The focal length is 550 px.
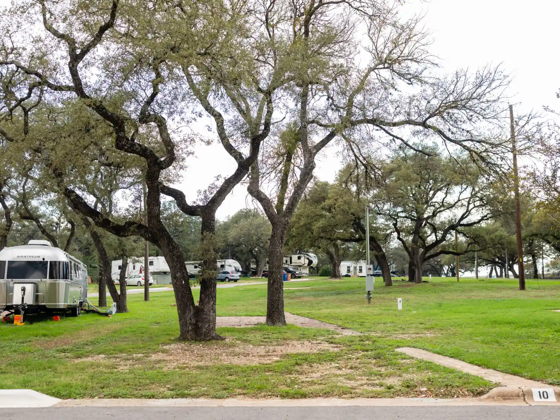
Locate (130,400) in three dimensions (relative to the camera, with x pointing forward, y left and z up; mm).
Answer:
(7543, 2061, -2629)

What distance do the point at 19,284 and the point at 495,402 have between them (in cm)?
1653

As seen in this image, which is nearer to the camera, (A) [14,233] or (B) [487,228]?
(B) [487,228]

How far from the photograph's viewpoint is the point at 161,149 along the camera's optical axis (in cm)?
1709

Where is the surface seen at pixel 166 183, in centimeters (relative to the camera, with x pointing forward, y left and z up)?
(1893, 392, 91)

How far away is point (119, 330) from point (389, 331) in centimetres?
804

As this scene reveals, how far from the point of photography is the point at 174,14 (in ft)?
41.0

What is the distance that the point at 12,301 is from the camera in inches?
749

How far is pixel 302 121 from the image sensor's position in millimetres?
17239

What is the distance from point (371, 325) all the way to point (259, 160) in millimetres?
6609

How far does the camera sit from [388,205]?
39.1 m

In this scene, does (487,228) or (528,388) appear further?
(487,228)

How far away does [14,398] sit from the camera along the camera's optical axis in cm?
752

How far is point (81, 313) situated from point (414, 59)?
17.5 metres

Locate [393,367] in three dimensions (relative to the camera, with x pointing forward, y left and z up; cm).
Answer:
(981, -203, -282)

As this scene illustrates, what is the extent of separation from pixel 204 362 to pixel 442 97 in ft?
35.1

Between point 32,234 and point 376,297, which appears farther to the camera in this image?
point 32,234

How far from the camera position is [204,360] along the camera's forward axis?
10.9 meters

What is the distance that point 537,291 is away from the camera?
32.7 meters

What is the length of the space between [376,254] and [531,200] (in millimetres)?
29150

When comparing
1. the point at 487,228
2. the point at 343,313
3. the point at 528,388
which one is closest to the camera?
the point at 528,388

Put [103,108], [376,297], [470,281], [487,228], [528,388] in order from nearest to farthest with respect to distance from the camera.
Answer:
1. [528,388]
2. [103,108]
3. [376,297]
4. [487,228]
5. [470,281]

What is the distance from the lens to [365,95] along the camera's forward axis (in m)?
17.0
